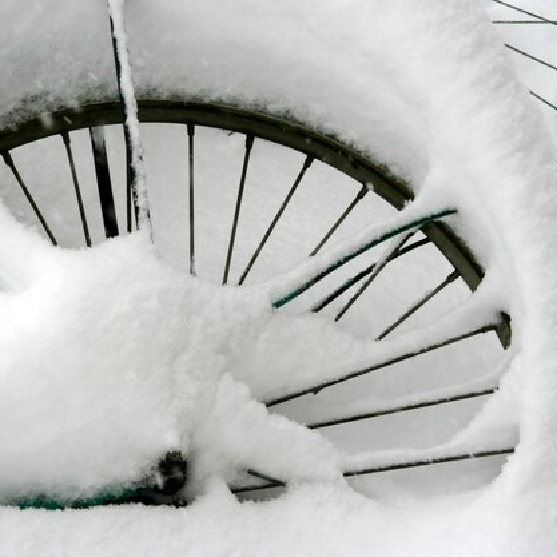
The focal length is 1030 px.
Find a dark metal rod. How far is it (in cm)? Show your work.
Location: (389, 468)
Endpoints: (231, 492), (514, 449)
Size in pixels = √((514 - 231)² + (492 - 449)²) = 286 px
True size ≈ 21.3 cm
Distance = focal length × true size / size in pixels = 1030 × 21.3 / 286 = 76.7 cm
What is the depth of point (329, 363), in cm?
80.5
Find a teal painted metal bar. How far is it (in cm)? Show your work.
Location: (359, 253)
Endpoints: (273, 302), (453, 209)
Size in pixels = √((453 - 273)² + (302 - 209)²) = 203 px
True size ≈ 14.7 cm
Distance = focal length × true size / size in pixels = 1030 × 14.7 / 203 = 74.6 cm
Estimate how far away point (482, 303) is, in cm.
74.2
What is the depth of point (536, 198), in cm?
65.5
